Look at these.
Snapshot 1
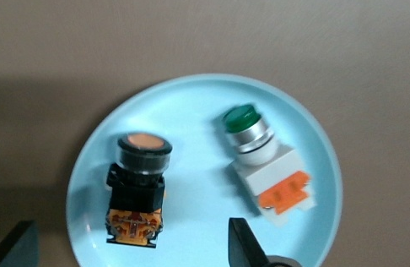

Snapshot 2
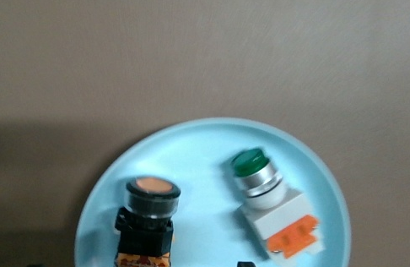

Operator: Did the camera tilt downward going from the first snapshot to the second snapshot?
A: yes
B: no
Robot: B: no
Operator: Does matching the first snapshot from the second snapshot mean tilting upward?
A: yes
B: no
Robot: B: no
